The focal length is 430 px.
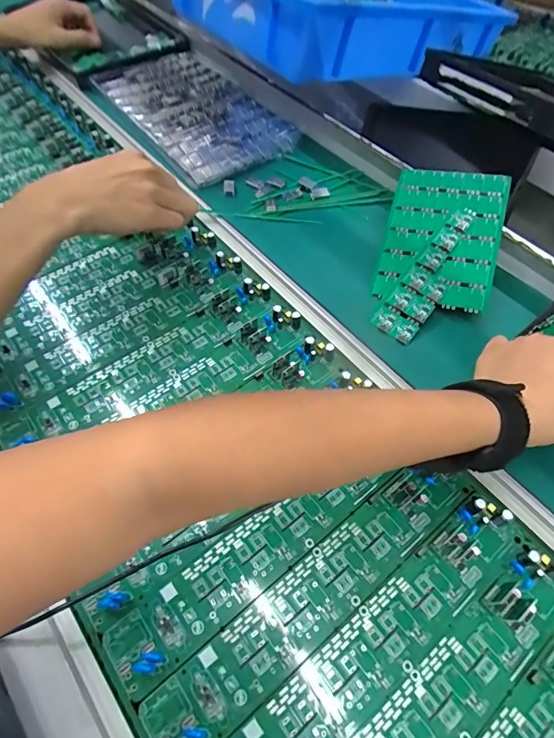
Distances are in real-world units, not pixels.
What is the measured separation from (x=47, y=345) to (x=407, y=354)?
360 millimetres

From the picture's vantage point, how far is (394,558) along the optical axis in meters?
0.328

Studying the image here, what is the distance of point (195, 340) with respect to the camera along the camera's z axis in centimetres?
44.2

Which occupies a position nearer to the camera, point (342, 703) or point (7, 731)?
point (342, 703)

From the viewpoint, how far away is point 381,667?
0.956ft

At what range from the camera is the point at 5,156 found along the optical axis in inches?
27.79

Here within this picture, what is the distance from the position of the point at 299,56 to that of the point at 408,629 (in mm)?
557

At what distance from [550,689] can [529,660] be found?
0.018 m

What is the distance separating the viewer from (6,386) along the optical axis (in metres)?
0.413

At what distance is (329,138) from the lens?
574mm

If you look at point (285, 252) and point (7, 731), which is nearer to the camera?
point (7, 731)

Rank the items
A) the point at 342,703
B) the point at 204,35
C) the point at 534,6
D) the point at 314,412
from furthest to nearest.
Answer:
the point at 534,6, the point at 204,35, the point at 342,703, the point at 314,412

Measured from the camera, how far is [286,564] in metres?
0.324

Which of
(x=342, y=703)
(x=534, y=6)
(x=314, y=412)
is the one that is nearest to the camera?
(x=314, y=412)

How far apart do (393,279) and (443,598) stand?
29.4cm

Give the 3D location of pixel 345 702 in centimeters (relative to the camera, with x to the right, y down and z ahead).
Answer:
(4.4, 21.5, 28.1)

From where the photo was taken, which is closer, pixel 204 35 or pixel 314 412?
pixel 314 412

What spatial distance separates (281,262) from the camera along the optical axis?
0.539 metres

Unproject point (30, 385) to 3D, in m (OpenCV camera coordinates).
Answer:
(-0.233, 0.016, 0.410)

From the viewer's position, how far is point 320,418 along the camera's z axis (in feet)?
0.721

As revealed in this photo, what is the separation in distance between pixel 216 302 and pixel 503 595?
1.161 feet

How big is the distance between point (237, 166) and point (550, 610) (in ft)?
1.883

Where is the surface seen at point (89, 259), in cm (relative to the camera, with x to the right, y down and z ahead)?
(-22.8, -13.3, 52.7)
